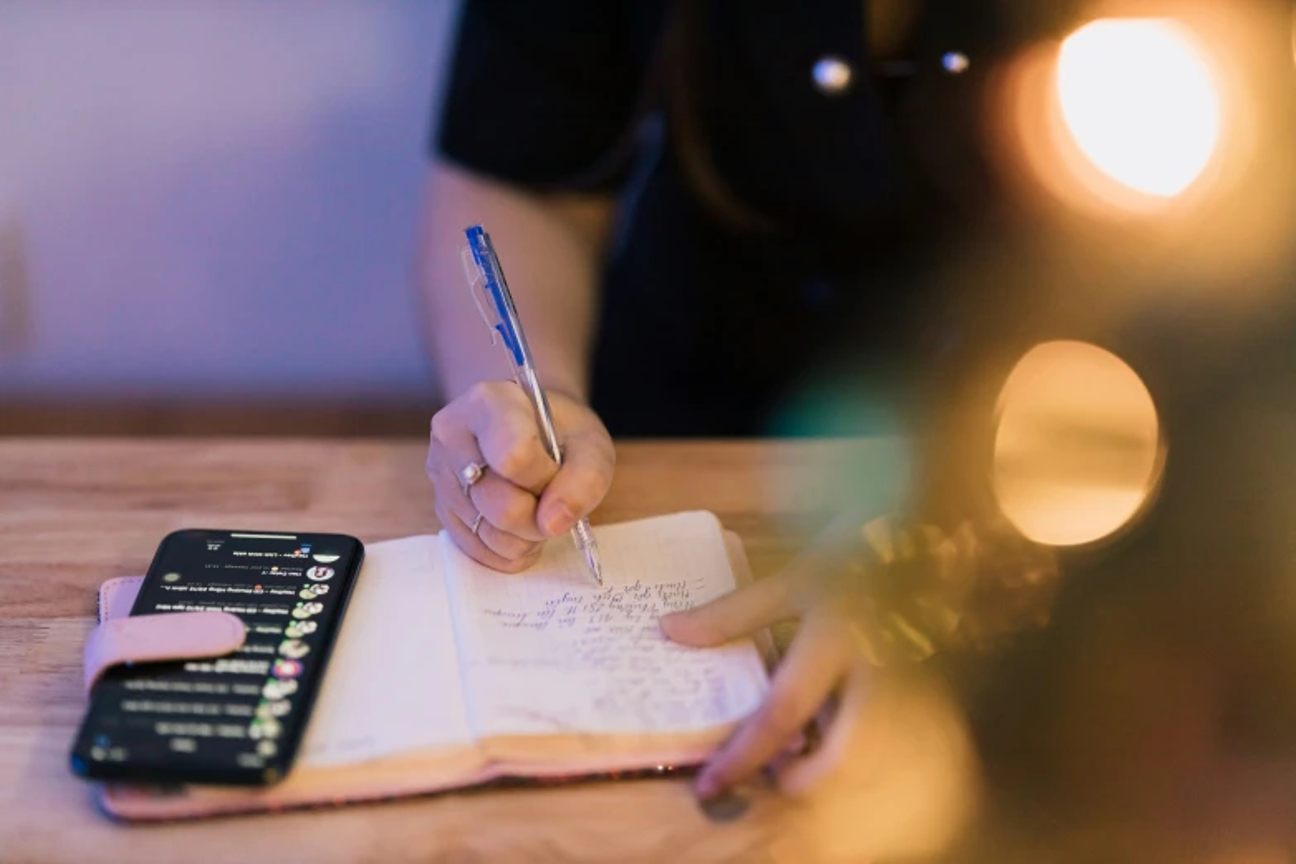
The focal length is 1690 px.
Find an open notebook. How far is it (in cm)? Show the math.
Position in the image: (510, 672)
Opposite edges: (108, 787), (744, 573)
Size in the image = sqrt((744 - 108)**2 + (787 - 573)**2) = 671 px
Real size ~ 24.0 cm
Depth = focal length * real size / size in the image = 1690 * 24.0 / 671 = 60.4 cm
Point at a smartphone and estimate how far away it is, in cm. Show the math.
Position in the image: (237, 686)
Opposite edges: (128, 778), (326, 537)
Size in the image = sqrt((326 - 128)**2 + (778 - 537)**2) = 312 px
Real size ~ 10.9 cm
Depth = focal length * real size / size in the image = 1690 * 10.9 / 312 = 59.0 cm
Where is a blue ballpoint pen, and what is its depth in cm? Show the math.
Position in the image: (520, 361)
Opposite edges: (470, 229), (600, 583)
Size in the image = sqrt((600 - 470)**2 + (583 - 229)**2) = 377 px
Real size ~ 14.3 cm
Depth = focal length * real size / size in the image = 1690 * 14.3 / 377 = 64.1 cm
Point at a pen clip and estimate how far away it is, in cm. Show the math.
Position in the image: (475, 290)
Opposite edges: (462, 247), (495, 343)
Size in the image = sqrt((495 - 462)**2 + (343 - 247)**2) = 102 px
Real size ~ 4.0 cm
Depth = focal length * real size / size in the image = 1690 * 4.0 / 102 = 66.3 cm
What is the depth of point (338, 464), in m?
0.761
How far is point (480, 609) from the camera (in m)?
0.635
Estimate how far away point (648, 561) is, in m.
0.674
